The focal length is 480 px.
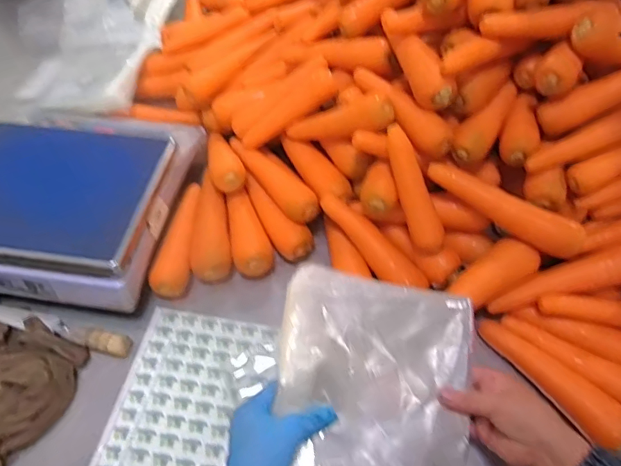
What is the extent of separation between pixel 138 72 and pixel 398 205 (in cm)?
49.3

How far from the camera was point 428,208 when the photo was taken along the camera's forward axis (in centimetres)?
59.3

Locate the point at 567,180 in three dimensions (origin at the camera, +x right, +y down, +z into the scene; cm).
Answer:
(31.9, -6.5, 59.0)

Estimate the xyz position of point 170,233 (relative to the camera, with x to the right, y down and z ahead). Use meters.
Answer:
(-0.190, 0.000, 0.666)

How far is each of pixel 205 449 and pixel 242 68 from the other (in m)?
0.56

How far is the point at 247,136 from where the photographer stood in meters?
0.71

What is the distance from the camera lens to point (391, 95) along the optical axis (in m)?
0.61

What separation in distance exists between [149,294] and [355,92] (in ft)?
1.27

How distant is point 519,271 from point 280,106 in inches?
15.42

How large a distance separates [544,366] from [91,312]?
1.853ft

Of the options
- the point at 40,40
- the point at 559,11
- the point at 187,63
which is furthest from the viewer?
the point at 40,40

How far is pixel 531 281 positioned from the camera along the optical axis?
60.8cm

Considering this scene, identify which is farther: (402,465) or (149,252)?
(149,252)

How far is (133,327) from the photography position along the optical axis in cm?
64.1

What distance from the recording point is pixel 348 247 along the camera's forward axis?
64.6cm

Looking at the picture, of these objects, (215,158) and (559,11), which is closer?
(559,11)

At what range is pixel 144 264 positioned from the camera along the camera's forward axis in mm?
622

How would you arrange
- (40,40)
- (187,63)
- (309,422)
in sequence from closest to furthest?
(309,422) < (187,63) < (40,40)

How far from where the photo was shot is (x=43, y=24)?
3.083 ft

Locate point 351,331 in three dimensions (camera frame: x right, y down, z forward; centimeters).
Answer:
(4.1, 9.7, 47.5)

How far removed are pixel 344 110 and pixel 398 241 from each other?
18.6 cm

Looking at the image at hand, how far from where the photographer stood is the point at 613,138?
0.59 m
